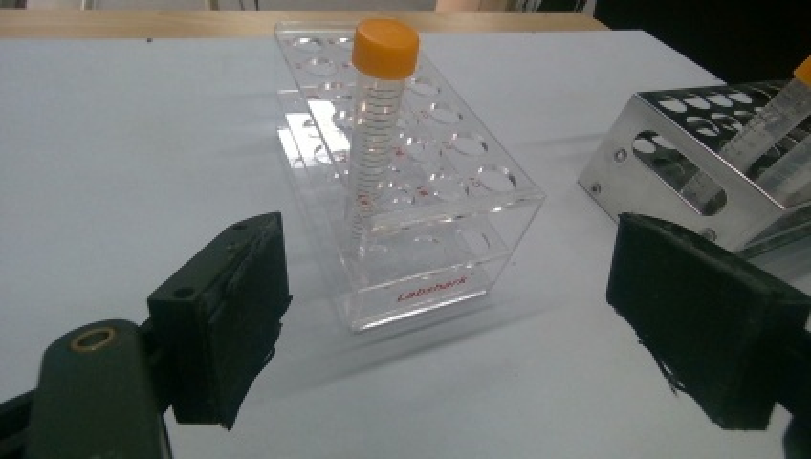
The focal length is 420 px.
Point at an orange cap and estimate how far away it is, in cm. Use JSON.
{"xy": [387, 41], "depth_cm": 12.6}
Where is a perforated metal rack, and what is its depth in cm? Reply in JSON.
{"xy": [674, 129], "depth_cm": 23.3}
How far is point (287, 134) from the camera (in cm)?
27.8
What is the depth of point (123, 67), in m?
0.296
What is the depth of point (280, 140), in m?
0.274
